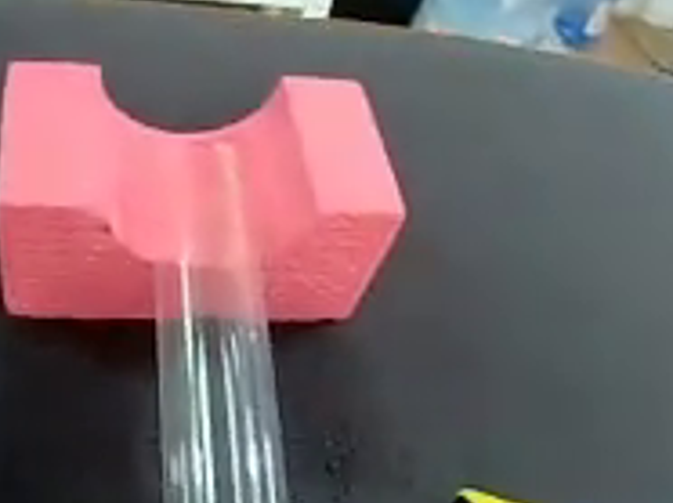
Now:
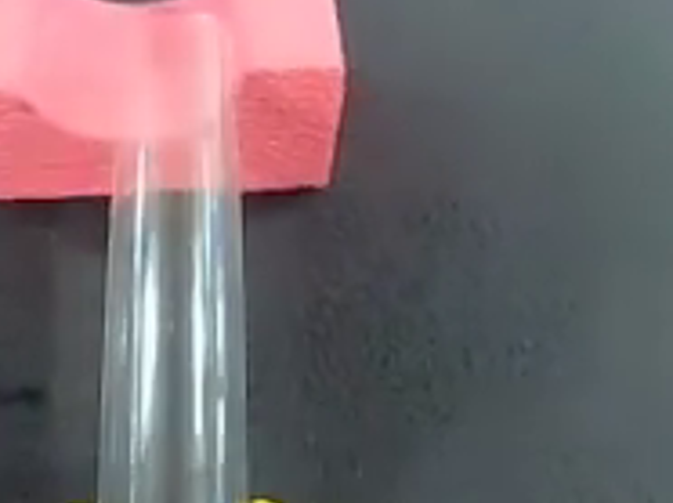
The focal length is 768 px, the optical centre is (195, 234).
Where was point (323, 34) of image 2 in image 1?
[383, 181]
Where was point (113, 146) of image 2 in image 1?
[159, 269]
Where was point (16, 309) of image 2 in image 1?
[43, 426]
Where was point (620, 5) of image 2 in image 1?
[572, 181]
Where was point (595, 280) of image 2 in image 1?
[572, 416]
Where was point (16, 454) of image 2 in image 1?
out of view
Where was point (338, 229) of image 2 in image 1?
[352, 368]
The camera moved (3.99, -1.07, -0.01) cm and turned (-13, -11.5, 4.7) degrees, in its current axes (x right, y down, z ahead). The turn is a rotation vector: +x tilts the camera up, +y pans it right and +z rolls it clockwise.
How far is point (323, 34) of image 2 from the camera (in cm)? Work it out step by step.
Same point in image 1: (383, 181)
Lens distortion: too large to triangulate
Estimated depth ≈ 13.8 cm
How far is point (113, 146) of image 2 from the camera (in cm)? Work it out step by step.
Same point in image 1: (159, 269)
Lens distortion: small
Without the rotation = (159, 269) rotated by (13, 11.5, -4.7) degrees = (311, 89)
Shift in x = 311 - 113 = 198 px
Pixels from centre = 311 - 195 = 116 px
Depth = (focal length × move right - pixels from centre × move ahead) / shift = (768 × 3.99 - 116 × (-0.01)) / 198 = (3064.32 - (-1.16)) / 198 = 3065.48 / 198 = 15.5 cm
